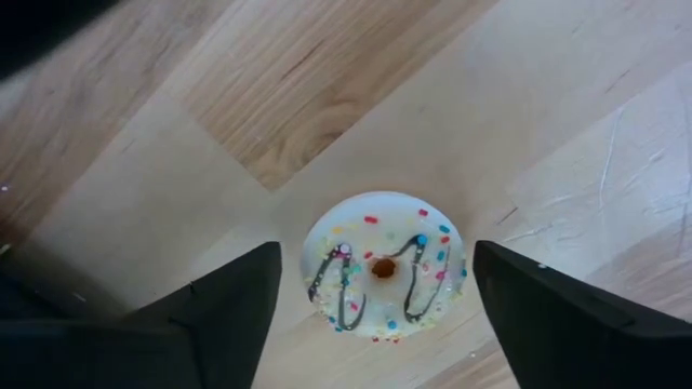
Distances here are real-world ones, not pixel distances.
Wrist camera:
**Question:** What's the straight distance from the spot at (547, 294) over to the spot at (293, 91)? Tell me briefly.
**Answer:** Around 82mm.

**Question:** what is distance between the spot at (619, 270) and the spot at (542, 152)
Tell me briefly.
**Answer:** Close to 58mm.

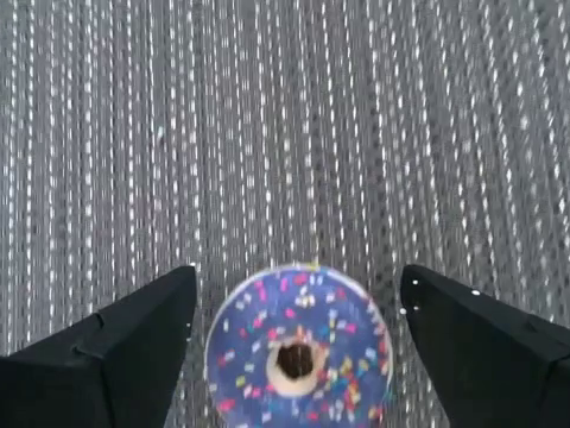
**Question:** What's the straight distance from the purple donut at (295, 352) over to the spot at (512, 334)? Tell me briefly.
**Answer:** Around 52mm.

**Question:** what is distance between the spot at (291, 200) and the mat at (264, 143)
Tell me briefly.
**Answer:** Close to 20mm.

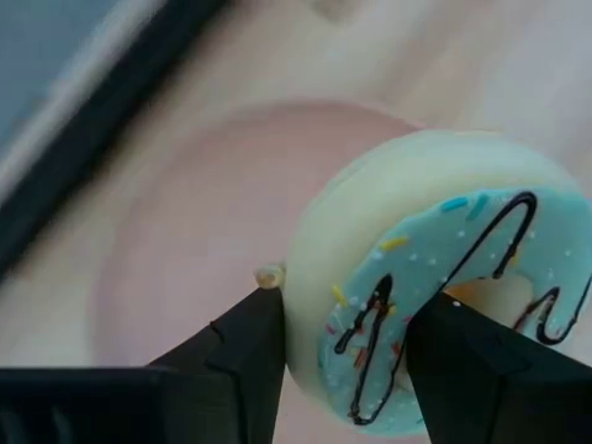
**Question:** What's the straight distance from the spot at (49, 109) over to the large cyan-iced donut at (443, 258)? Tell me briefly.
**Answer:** Around 207mm.

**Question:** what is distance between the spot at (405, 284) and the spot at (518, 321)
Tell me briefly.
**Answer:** Close to 38mm.

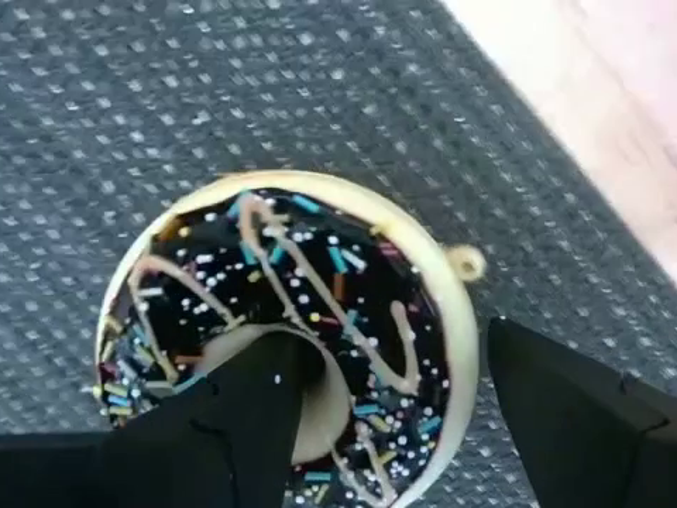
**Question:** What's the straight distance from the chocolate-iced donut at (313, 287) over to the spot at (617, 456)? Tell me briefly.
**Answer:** Around 53mm.

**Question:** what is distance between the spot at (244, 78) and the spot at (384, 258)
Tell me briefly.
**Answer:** Close to 53mm.

